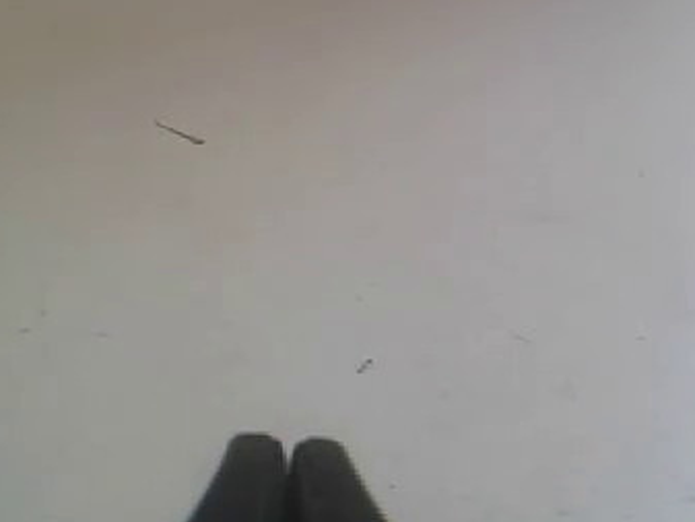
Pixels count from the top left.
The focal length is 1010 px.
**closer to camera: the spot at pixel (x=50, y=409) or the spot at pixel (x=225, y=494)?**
the spot at pixel (x=225, y=494)

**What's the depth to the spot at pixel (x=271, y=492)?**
10.0 centimeters

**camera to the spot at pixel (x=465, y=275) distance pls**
36.8 centimeters

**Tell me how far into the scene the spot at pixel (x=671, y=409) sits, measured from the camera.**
31.5 centimeters

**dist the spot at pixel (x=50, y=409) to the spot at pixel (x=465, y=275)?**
15.1 centimeters

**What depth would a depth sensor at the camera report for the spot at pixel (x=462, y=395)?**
32.3 centimeters

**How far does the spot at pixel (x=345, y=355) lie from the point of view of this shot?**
33.9 centimeters

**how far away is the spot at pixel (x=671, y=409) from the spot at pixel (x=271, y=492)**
24.0 centimeters

